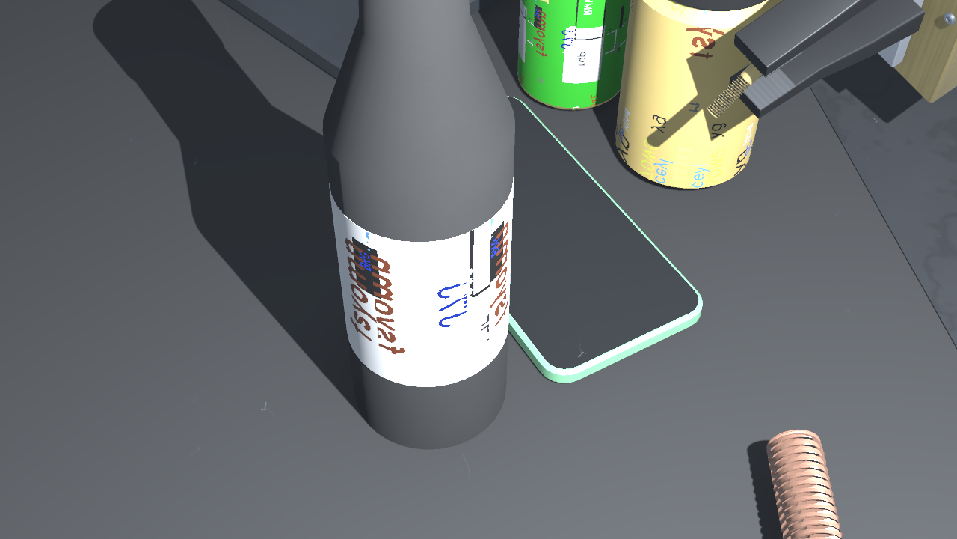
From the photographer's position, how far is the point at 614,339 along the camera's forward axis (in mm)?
488

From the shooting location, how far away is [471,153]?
36.0 centimetres

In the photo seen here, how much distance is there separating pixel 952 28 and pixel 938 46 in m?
0.02

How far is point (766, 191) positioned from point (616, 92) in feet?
0.29

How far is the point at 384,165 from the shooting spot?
14.09 inches

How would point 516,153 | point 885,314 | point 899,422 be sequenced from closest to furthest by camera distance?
point 899,422
point 885,314
point 516,153

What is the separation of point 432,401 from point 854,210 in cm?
22.8

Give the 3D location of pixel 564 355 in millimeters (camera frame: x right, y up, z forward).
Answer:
(34, -34, 483)

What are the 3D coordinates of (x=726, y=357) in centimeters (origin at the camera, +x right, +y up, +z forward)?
(10.0, -3.6, 49.3)

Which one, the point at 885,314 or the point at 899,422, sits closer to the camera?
the point at 899,422

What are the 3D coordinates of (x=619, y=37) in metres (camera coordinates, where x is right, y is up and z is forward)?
(0.066, 0.108, 0.567)

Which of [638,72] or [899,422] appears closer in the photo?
[899,422]

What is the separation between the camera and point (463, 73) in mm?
349

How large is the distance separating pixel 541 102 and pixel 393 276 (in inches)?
9.07

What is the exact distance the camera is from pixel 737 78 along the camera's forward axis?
0.47m

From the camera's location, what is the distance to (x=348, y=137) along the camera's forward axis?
36.1 cm

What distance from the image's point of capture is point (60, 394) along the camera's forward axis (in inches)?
18.86

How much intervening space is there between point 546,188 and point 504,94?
0.572 feet

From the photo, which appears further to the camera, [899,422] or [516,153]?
[516,153]

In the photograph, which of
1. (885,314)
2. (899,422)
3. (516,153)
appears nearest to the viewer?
(899,422)

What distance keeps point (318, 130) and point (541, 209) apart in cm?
12.1

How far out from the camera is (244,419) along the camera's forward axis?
0.47 m

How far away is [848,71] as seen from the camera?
61.3cm
